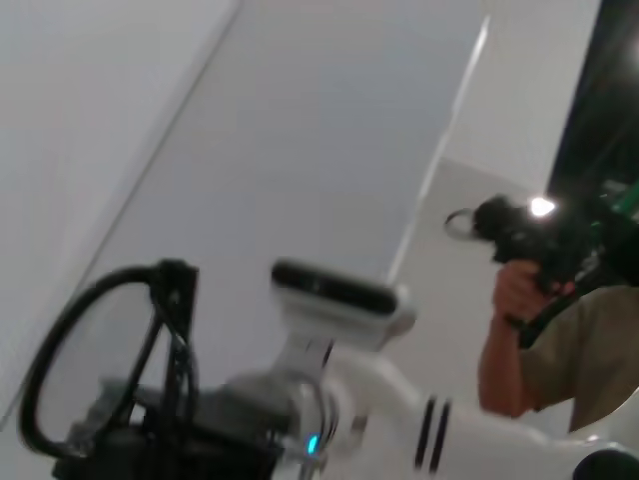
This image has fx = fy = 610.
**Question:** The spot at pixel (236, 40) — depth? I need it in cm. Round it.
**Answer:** It's roughly 101 centimeters from the lens.

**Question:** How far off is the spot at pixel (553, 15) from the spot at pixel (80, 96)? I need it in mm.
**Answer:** Around 2272 millimeters, point to point.

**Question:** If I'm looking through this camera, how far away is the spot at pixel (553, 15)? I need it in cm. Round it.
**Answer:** 247 centimeters or so.

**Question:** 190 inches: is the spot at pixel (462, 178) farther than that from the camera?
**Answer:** Nope.

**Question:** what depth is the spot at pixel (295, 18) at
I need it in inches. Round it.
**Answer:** Roughly 40 inches from the viewpoint.

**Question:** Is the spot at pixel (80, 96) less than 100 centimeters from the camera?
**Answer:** Yep.

